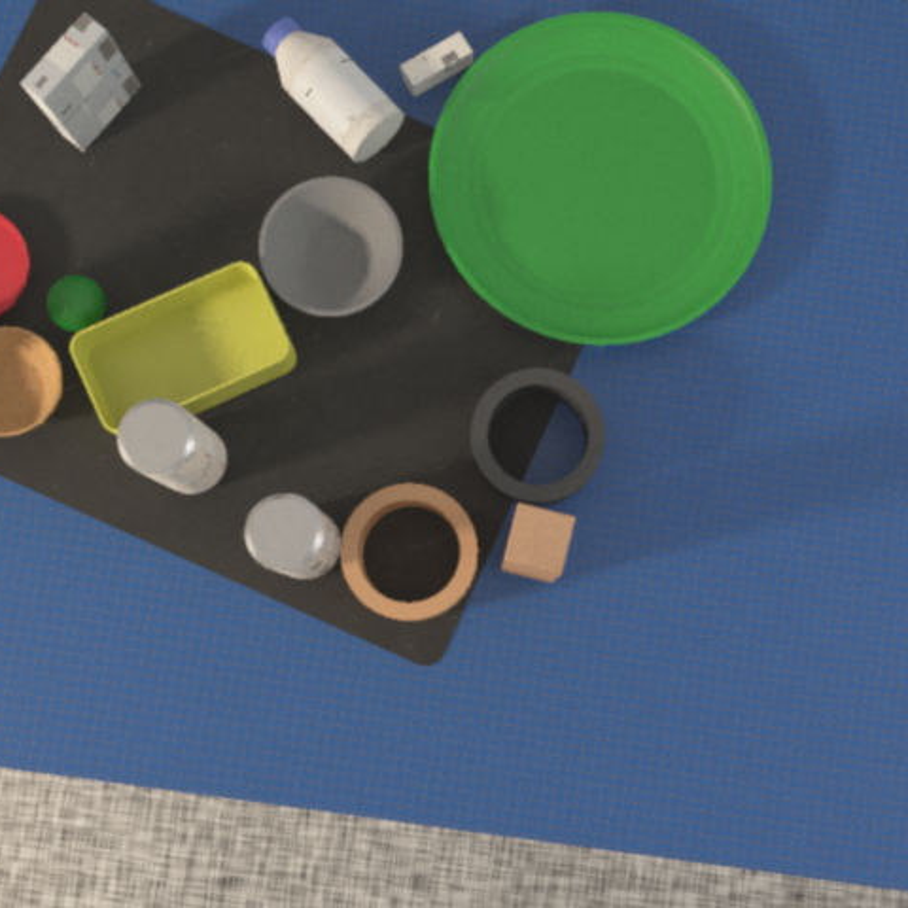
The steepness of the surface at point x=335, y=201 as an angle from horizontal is 49 degrees.
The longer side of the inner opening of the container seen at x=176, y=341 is 146mm.
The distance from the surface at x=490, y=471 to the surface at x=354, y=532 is 110mm.
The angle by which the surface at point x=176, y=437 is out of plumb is 89 degrees.
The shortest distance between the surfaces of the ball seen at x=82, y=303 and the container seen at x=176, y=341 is 7mm.
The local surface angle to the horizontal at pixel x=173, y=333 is 0 degrees.
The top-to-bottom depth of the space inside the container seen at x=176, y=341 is 45mm.
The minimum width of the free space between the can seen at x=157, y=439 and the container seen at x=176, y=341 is 5mm.
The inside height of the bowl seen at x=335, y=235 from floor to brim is 32mm.
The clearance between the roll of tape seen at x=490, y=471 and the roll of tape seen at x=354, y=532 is 29mm.
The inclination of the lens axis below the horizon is 83 degrees.
